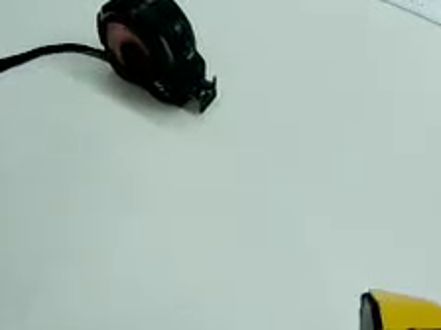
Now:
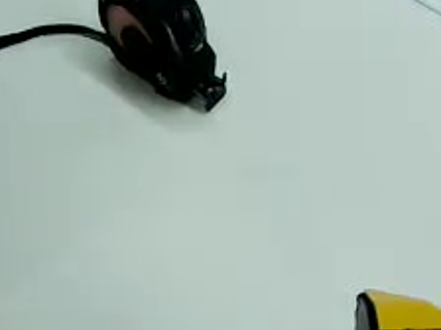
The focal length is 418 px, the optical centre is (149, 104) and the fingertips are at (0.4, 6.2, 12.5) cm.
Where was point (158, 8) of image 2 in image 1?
[153, 23]
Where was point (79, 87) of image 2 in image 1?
[81, 100]
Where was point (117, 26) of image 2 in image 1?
[116, 42]
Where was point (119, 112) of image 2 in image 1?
[119, 123]
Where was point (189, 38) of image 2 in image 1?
[182, 48]
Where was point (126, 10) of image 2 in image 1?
[125, 27]
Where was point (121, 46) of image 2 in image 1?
[119, 60]
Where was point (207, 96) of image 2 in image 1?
[200, 99]
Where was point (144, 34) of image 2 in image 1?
[142, 47]
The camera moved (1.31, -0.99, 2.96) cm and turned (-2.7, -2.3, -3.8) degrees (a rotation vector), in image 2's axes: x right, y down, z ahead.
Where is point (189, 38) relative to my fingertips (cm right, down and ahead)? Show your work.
Match in image 1: (182, 48)
Lens distortion: too large to triangulate
Depth by eye ≈ 28.1 cm
Right of the camera = (x - centre x) · depth / focal length = (189 - 149) · 28.1 / 418 = 2.7 cm
Down from the camera = (y - centre y) · depth / focal length = (38 - 104) · 28.1 / 418 = -4.4 cm
From the fingertips = (right, down, depth) - fingertips = (2.7, -4.4, 28.1) - (0.4, 6.2, 12.5) = (2.3, -10.6, 15.6) cm
Between the fingers? no
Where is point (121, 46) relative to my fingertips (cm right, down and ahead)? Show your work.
Match in image 1: (119, 60)
Lens distortion: small
Corrected for the turn = (119, 60) rotated by (2.7, 2.3, 3.8) degrees = (139, 39)
Disparity in x = 139 - 121 = 18 px
Pixels from centre = 139 - 149 = -10 px
Depth = (focal length · move right - pixels from centre · move ahead) / disparity = (418 · 1.31 - (-10) · 2.96) / 18 = (547.58 - (-29.6)) / 18 = 577.18 / 18 = 32.1 cm
Right of the camera = (x - centre x) · depth / focal length = (121 - 149) · 32.1 / 418 = -2.2 cm
Down from the camera = (y - centre y) · depth / focal length = (46 - 104) · 32.1 / 418 = -4.5 cm
From the fingertips = (right, down, depth) - fingertips = (-2.2, -4.5, 32.1) - (0.4, 6.2, 12.5) = (-2.6, -10.7, 19.6) cm
Between the fingers? no
